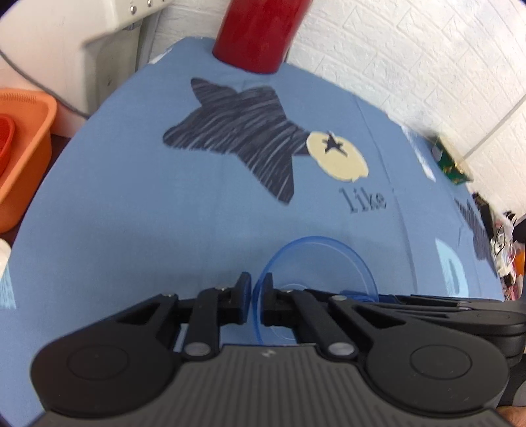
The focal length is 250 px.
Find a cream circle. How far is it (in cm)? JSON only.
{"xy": [339, 158], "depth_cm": 33.4}
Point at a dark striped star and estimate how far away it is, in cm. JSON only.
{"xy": [240, 131], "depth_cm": 28.0}
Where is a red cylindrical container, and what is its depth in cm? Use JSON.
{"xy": [260, 33], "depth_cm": 33.0}
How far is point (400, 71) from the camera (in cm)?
45.5
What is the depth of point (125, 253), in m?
0.16
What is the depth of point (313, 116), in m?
0.37
